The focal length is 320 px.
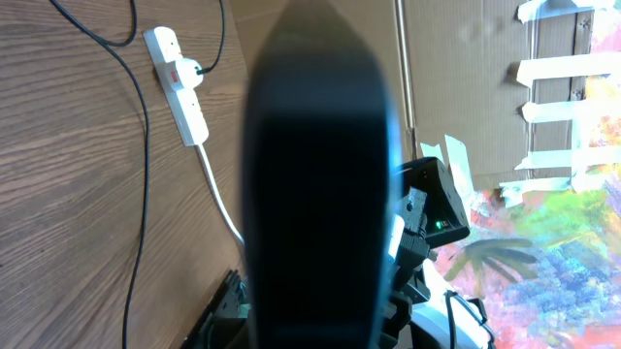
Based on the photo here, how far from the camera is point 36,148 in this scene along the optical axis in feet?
1.11

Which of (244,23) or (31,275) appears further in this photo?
(244,23)

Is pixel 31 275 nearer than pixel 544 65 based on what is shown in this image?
Yes

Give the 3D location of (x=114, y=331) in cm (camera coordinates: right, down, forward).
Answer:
(-25.2, 19.9, 39.9)

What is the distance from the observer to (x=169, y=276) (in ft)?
1.66

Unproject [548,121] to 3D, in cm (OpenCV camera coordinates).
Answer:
(64.1, -14.5, 84.3)

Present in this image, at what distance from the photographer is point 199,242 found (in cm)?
59.4

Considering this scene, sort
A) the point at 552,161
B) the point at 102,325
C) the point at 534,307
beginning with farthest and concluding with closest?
the point at 534,307, the point at 552,161, the point at 102,325

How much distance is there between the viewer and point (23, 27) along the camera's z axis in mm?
342

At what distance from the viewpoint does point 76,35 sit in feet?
1.31

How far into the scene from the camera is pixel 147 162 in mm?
493

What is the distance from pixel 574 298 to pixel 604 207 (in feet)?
1.15

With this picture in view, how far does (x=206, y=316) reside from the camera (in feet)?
1.92

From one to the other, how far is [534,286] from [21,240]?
1.33 metres

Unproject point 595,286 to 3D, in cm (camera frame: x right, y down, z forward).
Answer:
(92.9, 36.4, 102.2)

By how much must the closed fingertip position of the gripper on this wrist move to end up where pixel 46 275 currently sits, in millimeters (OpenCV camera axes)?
(-280, 73, 236)

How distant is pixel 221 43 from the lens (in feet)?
2.52

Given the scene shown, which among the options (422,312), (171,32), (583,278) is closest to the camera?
(422,312)

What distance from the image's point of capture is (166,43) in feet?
1.75

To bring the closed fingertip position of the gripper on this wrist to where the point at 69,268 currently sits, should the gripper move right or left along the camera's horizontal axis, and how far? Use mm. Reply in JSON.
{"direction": "left", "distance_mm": 274}

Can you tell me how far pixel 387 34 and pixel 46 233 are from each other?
817 millimetres

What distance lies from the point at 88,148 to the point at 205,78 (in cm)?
34.5

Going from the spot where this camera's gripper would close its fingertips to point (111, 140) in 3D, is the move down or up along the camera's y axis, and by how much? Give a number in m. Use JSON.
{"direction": "up", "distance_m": 0.082}

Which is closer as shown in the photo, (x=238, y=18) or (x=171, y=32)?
(x=171, y=32)

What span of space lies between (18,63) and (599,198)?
1292mm

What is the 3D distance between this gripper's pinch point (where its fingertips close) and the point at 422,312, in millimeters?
289

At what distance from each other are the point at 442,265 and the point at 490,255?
15.4 cm
